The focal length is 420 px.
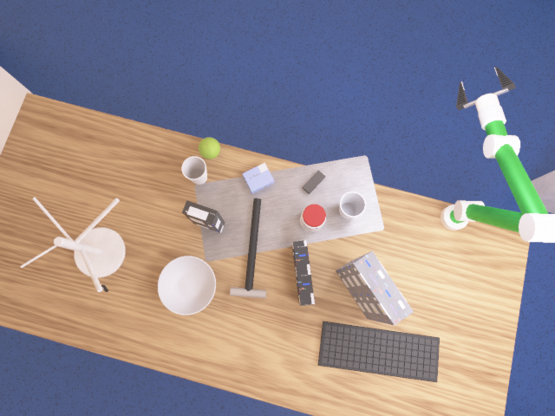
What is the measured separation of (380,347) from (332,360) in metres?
0.150

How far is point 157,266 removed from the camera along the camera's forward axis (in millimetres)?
1341

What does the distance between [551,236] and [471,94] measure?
5.038ft

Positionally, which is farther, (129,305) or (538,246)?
(538,246)

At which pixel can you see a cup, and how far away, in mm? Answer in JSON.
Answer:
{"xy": [352, 204], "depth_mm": 1384}

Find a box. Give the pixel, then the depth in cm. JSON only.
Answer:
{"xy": [303, 273], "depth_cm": 124.9}

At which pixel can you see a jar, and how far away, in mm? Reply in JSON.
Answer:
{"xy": [313, 217], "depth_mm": 1280}

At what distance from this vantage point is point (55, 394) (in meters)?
1.893

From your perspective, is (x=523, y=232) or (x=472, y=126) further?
(x=472, y=126)

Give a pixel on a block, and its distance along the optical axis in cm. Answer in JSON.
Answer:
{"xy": [313, 182], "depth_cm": 138.5}

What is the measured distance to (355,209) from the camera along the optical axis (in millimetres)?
1381

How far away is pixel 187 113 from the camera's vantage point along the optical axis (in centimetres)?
217.7

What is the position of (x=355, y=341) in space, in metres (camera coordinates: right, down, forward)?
(0.235, 0.406, 1.286)

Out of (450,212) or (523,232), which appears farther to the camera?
(450,212)

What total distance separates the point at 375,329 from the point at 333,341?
0.135 m

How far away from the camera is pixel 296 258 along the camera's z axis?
49.52 inches

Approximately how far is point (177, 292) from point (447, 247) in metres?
0.870

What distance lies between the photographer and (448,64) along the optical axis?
224.8 cm

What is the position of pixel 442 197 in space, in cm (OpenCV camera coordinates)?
(81.6, -5.4, 209.8)

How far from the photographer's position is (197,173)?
140.0cm

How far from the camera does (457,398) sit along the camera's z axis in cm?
126.9
